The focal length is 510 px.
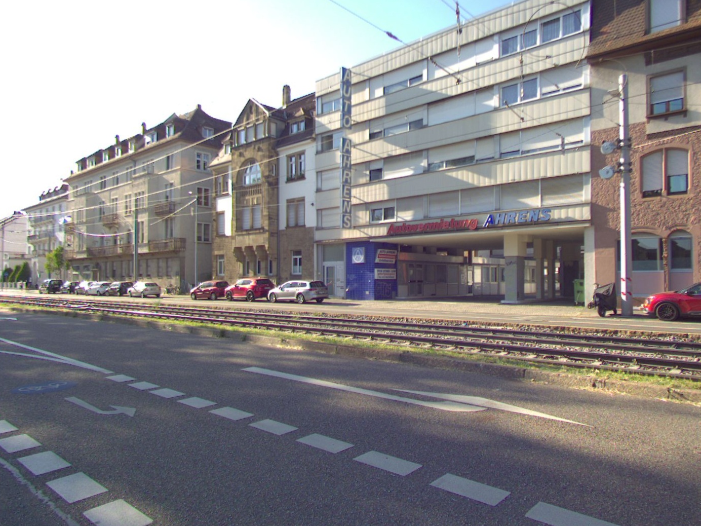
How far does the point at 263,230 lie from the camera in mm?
40533

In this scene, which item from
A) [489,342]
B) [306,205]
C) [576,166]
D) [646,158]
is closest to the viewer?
[489,342]

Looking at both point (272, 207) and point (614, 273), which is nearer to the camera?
point (614, 273)

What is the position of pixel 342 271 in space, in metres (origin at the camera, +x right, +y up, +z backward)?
(-0.56, -0.61, -36.11)

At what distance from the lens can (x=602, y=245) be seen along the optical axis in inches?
948

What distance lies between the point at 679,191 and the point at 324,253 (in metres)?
22.6

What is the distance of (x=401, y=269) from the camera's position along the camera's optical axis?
36.2m

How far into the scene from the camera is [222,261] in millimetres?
46683

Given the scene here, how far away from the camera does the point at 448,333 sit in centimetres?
1366

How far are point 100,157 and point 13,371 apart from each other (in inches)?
2717

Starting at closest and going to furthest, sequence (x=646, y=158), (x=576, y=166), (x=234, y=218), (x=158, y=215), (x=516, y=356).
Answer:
(x=516, y=356), (x=646, y=158), (x=576, y=166), (x=234, y=218), (x=158, y=215)

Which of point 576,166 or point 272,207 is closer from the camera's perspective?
point 576,166

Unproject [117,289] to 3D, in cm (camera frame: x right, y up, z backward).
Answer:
(-2334, -256, -5100)

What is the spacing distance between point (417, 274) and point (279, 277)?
11057 mm

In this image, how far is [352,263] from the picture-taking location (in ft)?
116

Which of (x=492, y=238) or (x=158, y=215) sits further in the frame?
(x=158, y=215)

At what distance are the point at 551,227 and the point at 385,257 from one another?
1219cm

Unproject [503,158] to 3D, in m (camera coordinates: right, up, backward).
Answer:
(8.43, 5.56, -27.75)

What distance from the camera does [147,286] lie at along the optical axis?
156 ft

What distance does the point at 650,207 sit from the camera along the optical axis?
22.7m

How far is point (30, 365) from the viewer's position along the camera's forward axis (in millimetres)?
8395

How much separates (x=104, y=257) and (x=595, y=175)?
5686 cm

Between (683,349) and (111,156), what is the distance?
68253mm
